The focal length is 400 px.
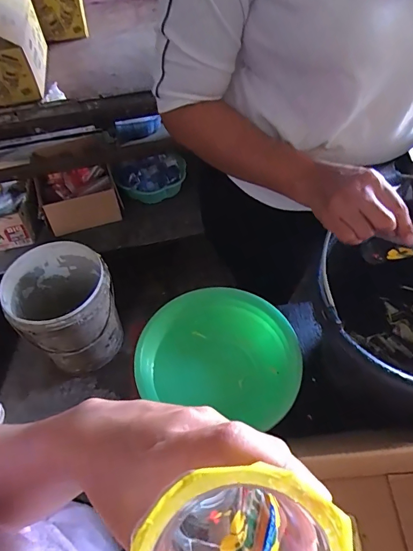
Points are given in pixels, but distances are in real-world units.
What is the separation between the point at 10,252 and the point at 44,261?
0.126m

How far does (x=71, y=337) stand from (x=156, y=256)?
41.9 cm

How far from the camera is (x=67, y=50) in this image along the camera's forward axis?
1225mm

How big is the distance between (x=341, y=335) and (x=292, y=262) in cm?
95.6

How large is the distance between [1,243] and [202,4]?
1.072m

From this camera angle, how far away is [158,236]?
1.412 metres

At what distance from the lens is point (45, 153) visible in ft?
4.692

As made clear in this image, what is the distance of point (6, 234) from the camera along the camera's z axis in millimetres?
1260

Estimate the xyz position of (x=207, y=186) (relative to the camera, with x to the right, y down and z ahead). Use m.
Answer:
(0.003, -0.308, 1.374)

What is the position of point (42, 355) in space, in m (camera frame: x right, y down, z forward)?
(-0.594, 0.290, 1.439)

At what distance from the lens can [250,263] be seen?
4.505 ft

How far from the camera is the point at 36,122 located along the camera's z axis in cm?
98.2

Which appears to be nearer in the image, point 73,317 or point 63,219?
point 73,317

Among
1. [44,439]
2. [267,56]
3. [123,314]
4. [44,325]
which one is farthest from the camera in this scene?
[123,314]

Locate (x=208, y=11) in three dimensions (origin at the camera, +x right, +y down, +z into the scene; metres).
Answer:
(0.002, -0.307, 0.464)

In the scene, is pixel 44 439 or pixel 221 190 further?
pixel 221 190

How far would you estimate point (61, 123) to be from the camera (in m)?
1.001

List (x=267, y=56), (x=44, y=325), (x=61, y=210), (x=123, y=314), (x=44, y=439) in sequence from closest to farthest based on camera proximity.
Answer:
(x=44, y=439), (x=267, y=56), (x=44, y=325), (x=61, y=210), (x=123, y=314)

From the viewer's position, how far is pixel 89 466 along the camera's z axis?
210mm

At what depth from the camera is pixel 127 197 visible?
138.1cm

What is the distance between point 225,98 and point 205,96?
4.0 centimetres

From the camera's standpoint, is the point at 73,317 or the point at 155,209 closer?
the point at 73,317

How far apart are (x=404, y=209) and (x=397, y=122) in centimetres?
15.3
